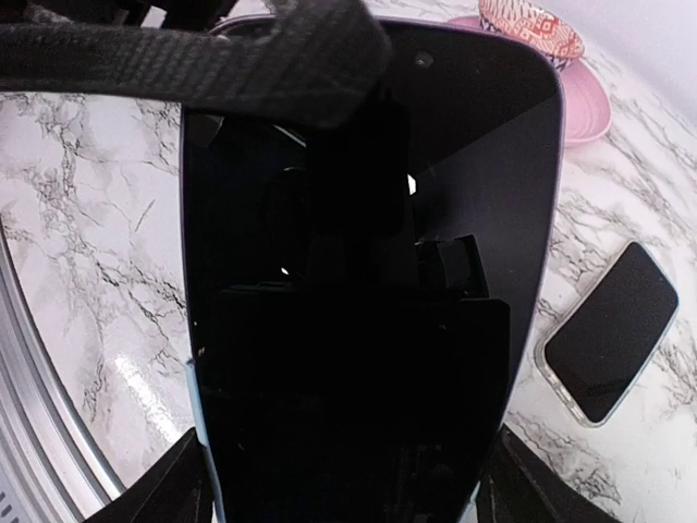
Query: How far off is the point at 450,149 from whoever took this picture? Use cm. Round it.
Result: Around 7 centimetres.
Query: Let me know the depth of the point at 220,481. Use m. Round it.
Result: Its depth is about 0.08 metres.
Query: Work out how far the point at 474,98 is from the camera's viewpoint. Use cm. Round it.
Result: 6 centimetres or so.
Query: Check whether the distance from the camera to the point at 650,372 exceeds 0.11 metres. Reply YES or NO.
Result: YES
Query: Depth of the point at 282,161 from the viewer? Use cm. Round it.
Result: 7 centimetres, roughly.
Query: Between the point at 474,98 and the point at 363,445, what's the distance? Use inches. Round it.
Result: roughly 3 inches
